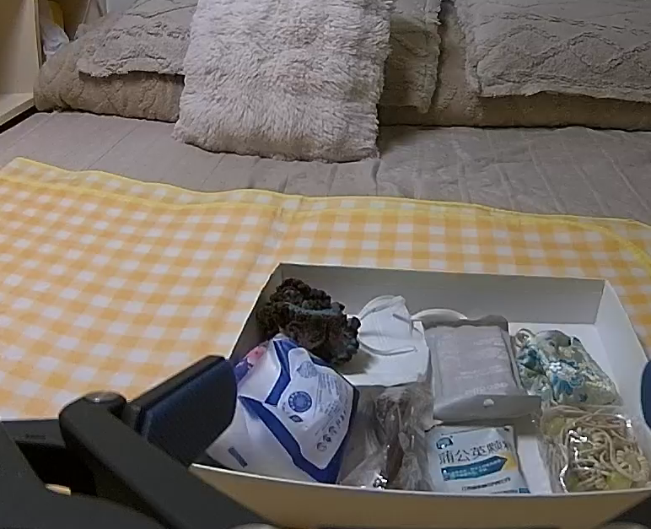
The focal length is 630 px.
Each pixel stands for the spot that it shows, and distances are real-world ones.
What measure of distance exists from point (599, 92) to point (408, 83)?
355 millimetres

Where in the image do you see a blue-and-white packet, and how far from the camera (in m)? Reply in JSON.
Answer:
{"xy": [296, 409], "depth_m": 0.414}

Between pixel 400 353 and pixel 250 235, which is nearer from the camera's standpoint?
pixel 400 353

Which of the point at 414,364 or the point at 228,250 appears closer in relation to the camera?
the point at 414,364

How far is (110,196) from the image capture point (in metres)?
0.845

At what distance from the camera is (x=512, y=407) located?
436 millimetres

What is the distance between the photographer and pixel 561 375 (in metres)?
0.439

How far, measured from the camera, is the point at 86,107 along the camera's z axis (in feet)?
3.750

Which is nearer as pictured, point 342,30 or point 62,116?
point 342,30

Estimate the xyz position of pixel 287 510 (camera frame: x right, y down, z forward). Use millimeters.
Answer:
(-28, 150, 365)

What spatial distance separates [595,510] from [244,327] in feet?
0.978

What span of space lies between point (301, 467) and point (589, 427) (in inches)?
7.81

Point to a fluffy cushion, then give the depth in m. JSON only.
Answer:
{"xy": [287, 51], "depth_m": 0.954}

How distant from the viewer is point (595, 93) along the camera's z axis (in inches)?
41.08

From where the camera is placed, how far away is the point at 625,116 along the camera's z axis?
3.474ft

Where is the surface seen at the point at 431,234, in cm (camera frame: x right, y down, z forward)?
(12.7, -3.6, 74.7)

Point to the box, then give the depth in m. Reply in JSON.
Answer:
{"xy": [431, 278], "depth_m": 0.579}

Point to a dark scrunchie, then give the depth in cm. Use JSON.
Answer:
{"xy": [304, 316], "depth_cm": 50.3}

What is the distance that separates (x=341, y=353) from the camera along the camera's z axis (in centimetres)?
50.8

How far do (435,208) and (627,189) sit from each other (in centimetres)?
31.1

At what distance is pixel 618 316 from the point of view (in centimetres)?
50.3

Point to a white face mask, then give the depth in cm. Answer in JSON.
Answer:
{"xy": [393, 337], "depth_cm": 56.2}

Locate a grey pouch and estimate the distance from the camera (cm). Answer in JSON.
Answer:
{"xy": [477, 371], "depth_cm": 47.7}
